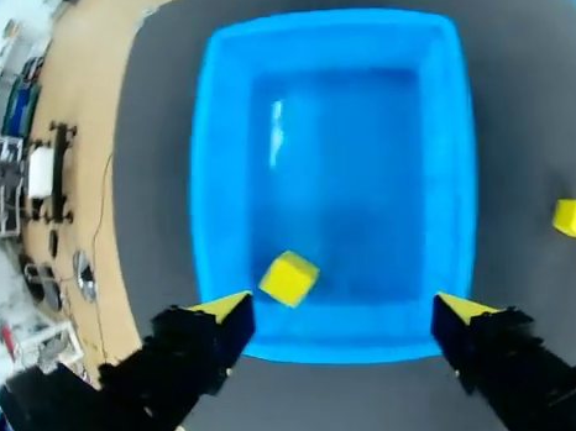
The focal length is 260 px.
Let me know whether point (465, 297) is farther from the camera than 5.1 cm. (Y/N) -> Y
